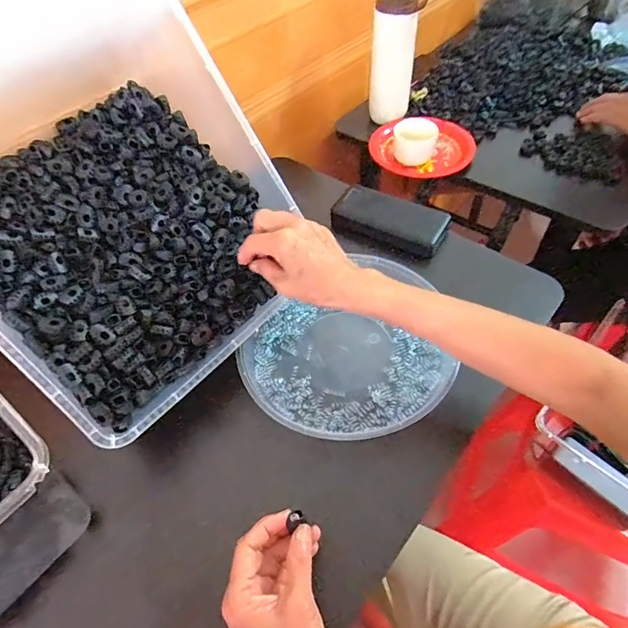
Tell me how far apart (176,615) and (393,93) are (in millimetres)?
796

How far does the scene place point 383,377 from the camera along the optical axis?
0.471 meters

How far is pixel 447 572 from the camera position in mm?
532

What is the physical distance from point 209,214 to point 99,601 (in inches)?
14.90

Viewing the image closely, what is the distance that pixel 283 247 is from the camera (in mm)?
376

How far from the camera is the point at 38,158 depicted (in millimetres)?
442

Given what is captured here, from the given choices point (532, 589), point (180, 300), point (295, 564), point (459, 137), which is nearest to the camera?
point (295, 564)

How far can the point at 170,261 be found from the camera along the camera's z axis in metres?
0.447

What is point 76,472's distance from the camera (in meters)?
0.423

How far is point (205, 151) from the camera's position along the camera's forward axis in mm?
478

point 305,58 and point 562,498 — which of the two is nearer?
point 562,498

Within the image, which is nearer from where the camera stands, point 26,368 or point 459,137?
point 26,368

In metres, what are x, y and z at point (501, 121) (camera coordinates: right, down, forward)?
(0.327, -0.336, 0.759)

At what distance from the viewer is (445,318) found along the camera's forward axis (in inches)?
15.16

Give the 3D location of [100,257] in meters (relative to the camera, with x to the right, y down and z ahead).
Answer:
(-0.213, -0.056, 0.434)

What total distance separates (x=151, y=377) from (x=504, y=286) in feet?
1.478

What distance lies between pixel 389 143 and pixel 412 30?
167 mm

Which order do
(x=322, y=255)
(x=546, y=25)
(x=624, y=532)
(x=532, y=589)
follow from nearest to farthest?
(x=322, y=255)
(x=532, y=589)
(x=624, y=532)
(x=546, y=25)

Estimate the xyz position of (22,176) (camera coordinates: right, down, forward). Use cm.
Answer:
(-28.7, -13.6, 42.9)

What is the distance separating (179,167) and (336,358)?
272mm

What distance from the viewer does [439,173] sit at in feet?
2.282

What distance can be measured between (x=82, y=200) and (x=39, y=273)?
0.086m

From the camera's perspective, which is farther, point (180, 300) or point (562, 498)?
point (562, 498)
